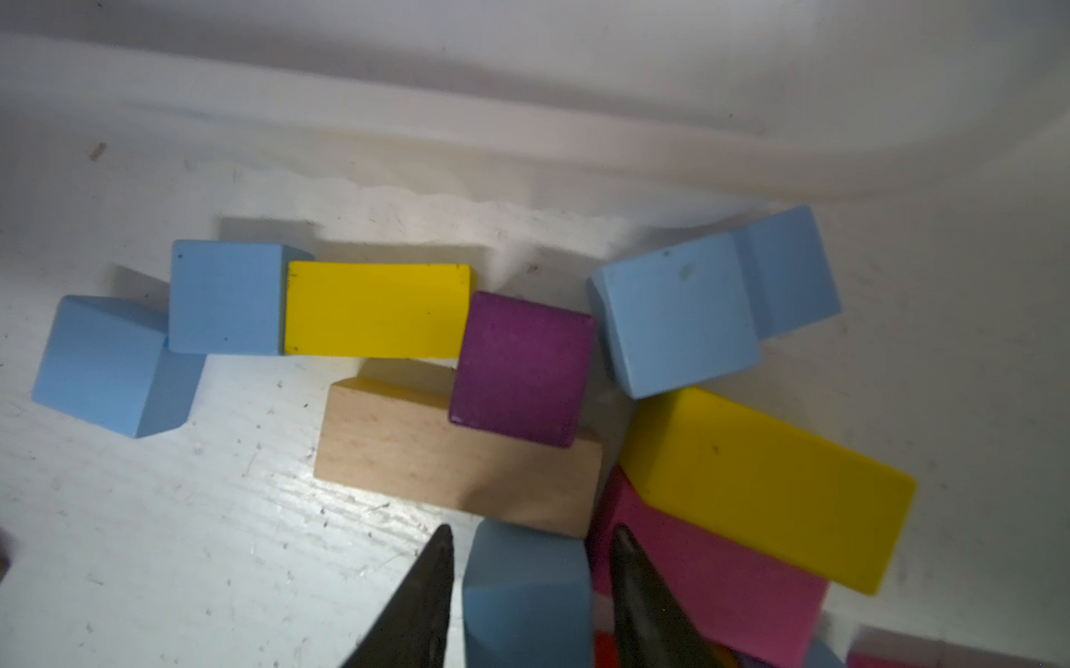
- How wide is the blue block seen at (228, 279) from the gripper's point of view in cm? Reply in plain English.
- Approximately 3.1 cm.
